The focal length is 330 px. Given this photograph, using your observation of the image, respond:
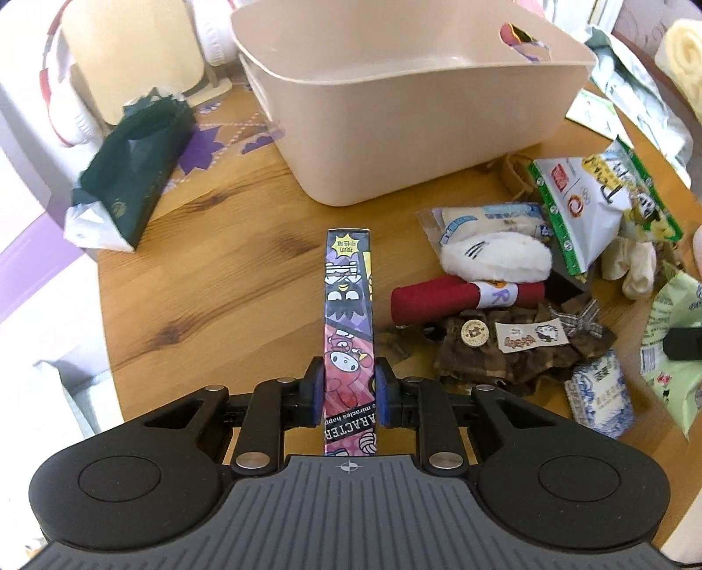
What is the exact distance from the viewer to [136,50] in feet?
0.734

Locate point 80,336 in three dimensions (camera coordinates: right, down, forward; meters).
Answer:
(-0.486, 0.086, 0.438)

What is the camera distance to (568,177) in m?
0.191

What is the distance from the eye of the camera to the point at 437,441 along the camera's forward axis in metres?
0.068

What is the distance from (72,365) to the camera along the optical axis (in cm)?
47.4

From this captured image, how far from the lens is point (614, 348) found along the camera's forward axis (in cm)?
19.6

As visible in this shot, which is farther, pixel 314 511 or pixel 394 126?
pixel 394 126

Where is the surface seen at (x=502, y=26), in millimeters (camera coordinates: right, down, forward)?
(174, -300, 255)

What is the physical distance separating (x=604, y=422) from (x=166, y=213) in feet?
1.231

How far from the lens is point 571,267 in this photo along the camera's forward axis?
0.614 feet

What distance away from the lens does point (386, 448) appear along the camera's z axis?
0.576 ft

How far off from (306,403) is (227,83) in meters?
0.376

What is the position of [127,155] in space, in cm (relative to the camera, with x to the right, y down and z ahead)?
(-18.9, -11.4, 21.6)

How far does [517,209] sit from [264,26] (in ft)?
0.905

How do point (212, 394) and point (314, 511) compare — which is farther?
point (212, 394)

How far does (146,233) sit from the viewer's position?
0.243 metres

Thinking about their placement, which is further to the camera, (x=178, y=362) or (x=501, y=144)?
(x=501, y=144)

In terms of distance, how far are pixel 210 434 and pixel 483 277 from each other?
6.01 inches

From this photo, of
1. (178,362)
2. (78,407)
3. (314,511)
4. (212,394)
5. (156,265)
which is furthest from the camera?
(78,407)

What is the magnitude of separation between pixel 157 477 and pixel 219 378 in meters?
0.155

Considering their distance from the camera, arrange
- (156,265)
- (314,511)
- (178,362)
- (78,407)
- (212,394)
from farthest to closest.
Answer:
(78,407) > (156,265) > (178,362) > (212,394) > (314,511)

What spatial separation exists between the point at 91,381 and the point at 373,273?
69.9 cm

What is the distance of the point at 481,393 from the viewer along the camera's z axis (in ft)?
0.301
